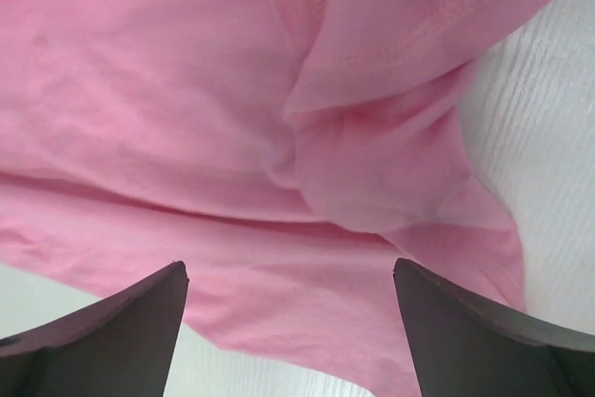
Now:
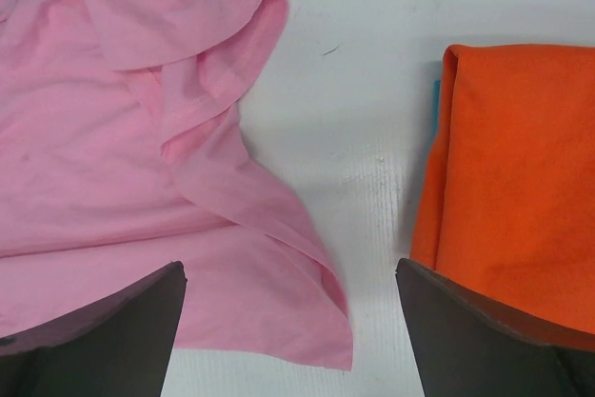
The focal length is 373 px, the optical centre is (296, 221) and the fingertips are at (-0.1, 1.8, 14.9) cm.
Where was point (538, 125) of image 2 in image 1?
out of view
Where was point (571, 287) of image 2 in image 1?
out of view
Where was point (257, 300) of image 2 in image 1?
[381, 340]
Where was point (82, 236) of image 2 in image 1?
[133, 196]
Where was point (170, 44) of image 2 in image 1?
out of view
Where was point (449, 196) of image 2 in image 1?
out of view
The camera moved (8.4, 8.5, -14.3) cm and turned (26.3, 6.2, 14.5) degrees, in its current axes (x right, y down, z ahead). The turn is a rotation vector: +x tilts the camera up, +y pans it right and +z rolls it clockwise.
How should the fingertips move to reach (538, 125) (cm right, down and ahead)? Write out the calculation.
Same point in image 1: out of view, so can't triangulate
Depth ~ 22.6 cm
Right of the camera = (x - centre x) * depth / focal length = (538 - 296) * 22.6 / 373 = 14.7 cm
Down from the camera = (y - centre y) * depth / focal length = (125 - 221) * 22.6 / 373 = -5.8 cm
From the fingertips = (right, down, depth) - fingertips = (14.7, -5.8, 22.6) - (-0.1, 1.8, 14.9) = (14.8, -7.6, 7.7) cm
Would the fingertips close on that exact spot? no
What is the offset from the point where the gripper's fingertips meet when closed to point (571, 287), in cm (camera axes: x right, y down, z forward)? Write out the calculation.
Same point in image 1: out of view, so can't triangulate
Depth ~ 23.6 cm
Right of the camera ~ 17.6 cm
Down from the camera ~ 4.3 cm
From the fingertips = (right, down, depth) - fingertips = (17.6, 4.3, 23.6) - (-0.1, 1.8, 14.9) = (17.7, 2.5, 8.7) cm
Would the fingertips close on that exact spot? no
